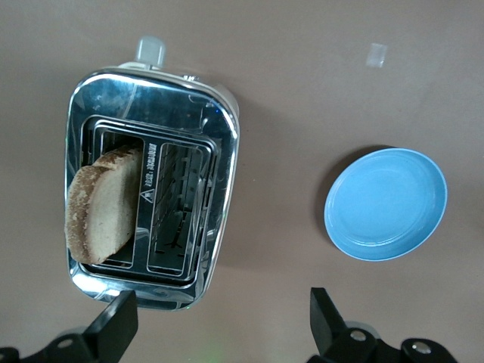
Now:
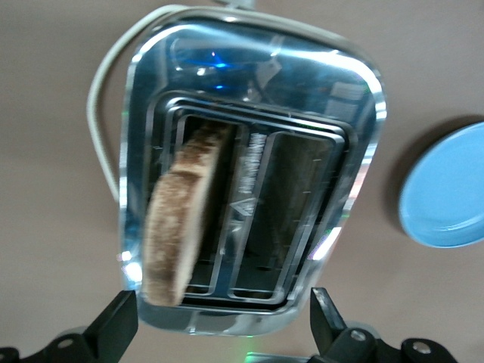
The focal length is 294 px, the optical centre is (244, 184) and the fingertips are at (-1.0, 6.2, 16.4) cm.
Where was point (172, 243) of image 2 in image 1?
[82, 208]
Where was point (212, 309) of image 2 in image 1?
[132, 281]
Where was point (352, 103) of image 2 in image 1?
[212, 125]
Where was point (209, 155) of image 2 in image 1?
[122, 158]
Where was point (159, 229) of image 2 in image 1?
[74, 198]
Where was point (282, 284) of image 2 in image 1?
[187, 264]
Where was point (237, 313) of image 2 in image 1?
[154, 286]
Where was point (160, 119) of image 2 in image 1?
[89, 133]
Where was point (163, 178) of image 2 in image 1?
[82, 168]
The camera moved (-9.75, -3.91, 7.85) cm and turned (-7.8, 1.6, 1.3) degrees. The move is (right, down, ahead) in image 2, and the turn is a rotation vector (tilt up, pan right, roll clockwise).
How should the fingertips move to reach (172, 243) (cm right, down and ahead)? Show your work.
Same point in image 1: (82, 208)
Lens distortion: small
Without the rotation = (82, 208) rotated by (7.8, -1.6, -1.3) degrees = (72, 172)
Shift in x = 72 - 172 = -100 px
Pixels from centre = 72 - 244 = -172 px
Depth = (focal length * move right - pixels from centre * move ahead) / shift = (294 * (-9.75) - (-172) * 7.85) / (-100) = (-2866.5 - (-1350.2)) / (-100) = -1516.3 / (-100) = 15.2 cm
Right of the camera = (x - centre x) * depth / focal length = (172 - 244) * 15.2 / 294 = -3.7 cm
Down from the camera = (y - centre y) * depth / focal length = (243 - 184) * 15.2 / 294 = 3.1 cm
From the fingertips = (right, down, depth) - fingertips = (-3.7, 3.1, 15.2) - (-1.0, 6.2, 16.4) = (-2.7, -3.1, -1.2) cm
Between the fingers? no
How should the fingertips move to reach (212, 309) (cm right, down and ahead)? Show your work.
Same point in image 1: (132, 281)
Lens distortion: small
Without the rotation = (132, 281) rotated by (7.8, -1.6, -1.3) degrees = (128, 242)
Shift in x = 128 - 212 = -84 px
Pixels from centre = 128 - 244 = -116 px
Depth = (focal length * move right - pixels from centre * move ahead) / shift = (294 * (-9.75) - (-116) * 7.85) / (-84) = (-2866.5 - (-910.6)) / (-84) = -1955.9 / (-84) = 23.3 cm
Right of the camera = (x - centre x) * depth / focal length = (212 - 244) * 23.3 / 294 = -2.5 cm
Down from the camera = (y - centre y) * depth / focal length = (309 - 184) * 23.3 / 294 = 9.9 cm
From the fingertips = (right, down, depth) - fingertips = (-2.5, 9.9, 23.3) - (-1.0, 6.2, 16.4) = (-1.5, 3.7, 6.9) cm
Between the fingers? no
